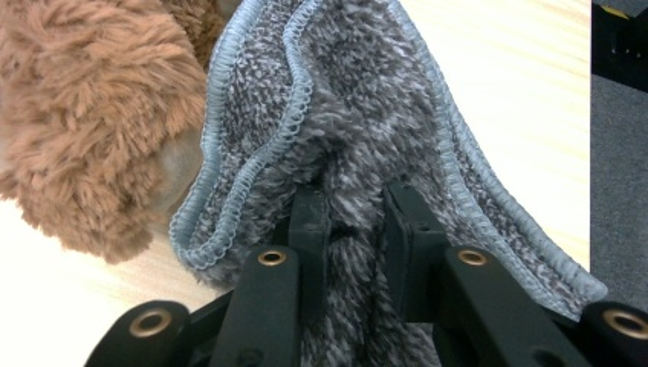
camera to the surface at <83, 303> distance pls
It's roughly 148 mm from the lens.
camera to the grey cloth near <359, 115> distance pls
It's roughly 97 mm from the lens.
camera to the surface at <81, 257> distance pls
It's roughly 155 mm from the lens.
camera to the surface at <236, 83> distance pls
It's roughly 95 mm from the lens.
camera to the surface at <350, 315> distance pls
It's roughly 85 mm from the lens.
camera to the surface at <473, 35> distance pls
It's roughly 239 mm from the lens.
